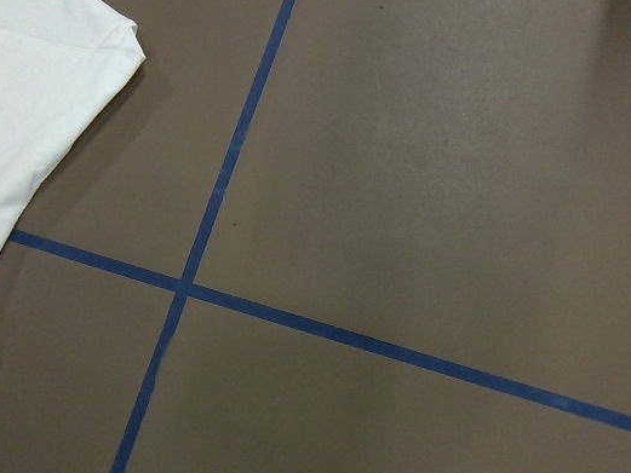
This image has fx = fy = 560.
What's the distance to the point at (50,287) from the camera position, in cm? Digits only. 42.2
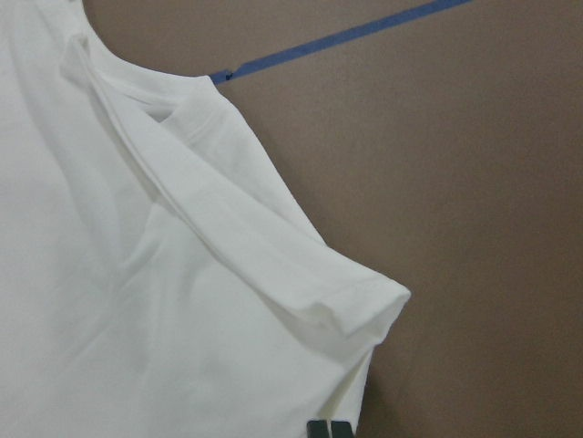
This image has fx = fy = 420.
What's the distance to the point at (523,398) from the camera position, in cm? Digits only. 21.3
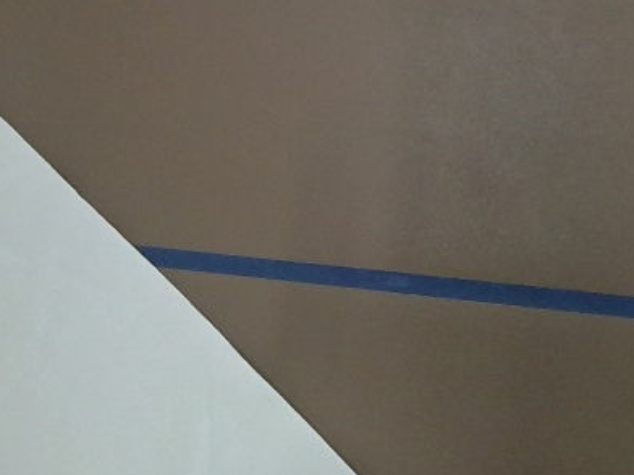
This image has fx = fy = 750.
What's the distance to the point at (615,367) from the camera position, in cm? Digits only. 32.5
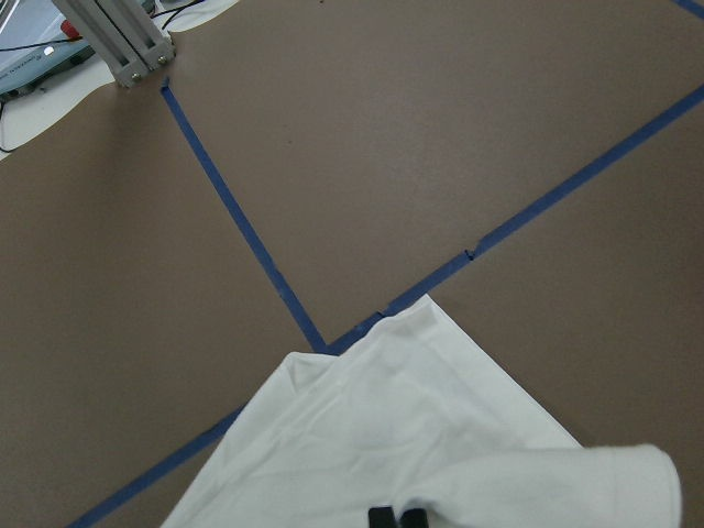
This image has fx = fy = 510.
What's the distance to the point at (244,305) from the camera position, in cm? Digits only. 39.2
